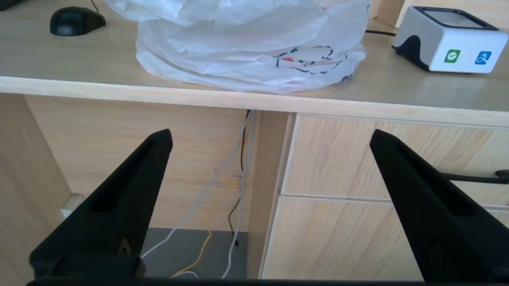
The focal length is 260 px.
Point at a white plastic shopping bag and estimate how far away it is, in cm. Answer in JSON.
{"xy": [247, 40], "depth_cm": 23.2}
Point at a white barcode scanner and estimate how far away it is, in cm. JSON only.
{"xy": [449, 40], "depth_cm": 33.2}
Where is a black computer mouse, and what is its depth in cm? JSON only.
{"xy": [77, 19], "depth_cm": 38.0}
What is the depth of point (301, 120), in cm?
29.1
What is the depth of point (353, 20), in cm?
26.0
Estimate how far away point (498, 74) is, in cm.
36.8
